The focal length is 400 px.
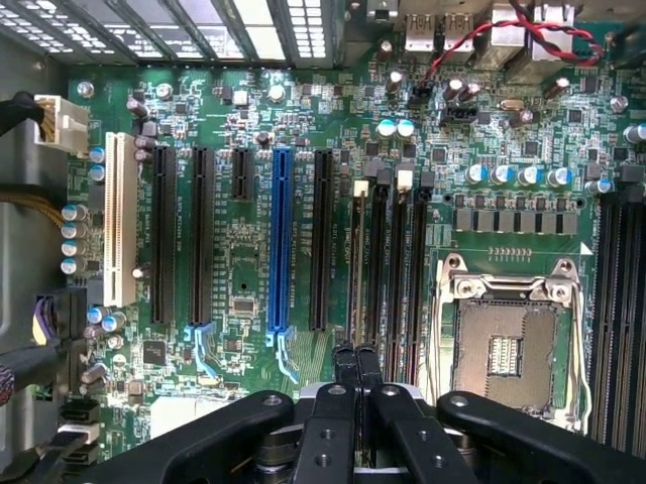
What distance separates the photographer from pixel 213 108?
0.203 metres

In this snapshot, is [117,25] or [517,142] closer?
[117,25]

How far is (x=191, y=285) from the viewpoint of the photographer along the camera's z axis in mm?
200

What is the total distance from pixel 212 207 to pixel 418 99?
115 millimetres

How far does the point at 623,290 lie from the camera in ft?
0.635

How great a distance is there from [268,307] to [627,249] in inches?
7.00

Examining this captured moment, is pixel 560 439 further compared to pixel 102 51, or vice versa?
pixel 102 51

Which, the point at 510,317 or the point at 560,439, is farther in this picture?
the point at 510,317

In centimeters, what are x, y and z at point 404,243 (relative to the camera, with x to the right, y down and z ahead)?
(4.1, -0.2, 19.8)

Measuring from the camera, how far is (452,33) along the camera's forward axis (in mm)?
181

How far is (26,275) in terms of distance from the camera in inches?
7.53

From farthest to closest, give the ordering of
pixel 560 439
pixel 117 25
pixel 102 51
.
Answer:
pixel 102 51 > pixel 117 25 > pixel 560 439

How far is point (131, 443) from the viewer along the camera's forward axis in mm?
213

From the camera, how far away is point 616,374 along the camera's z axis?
199 mm

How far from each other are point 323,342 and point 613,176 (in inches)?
6.62

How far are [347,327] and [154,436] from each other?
113 millimetres

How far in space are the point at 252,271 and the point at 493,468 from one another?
14.1 centimetres

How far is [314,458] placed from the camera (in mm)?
76

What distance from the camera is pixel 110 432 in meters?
0.213

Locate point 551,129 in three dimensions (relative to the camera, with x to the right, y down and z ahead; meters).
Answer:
(0.115, -0.059, 0.197)

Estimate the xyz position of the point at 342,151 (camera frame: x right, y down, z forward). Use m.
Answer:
(0.010, -0.048, 0.202)

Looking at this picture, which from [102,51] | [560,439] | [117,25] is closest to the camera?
[560,439]
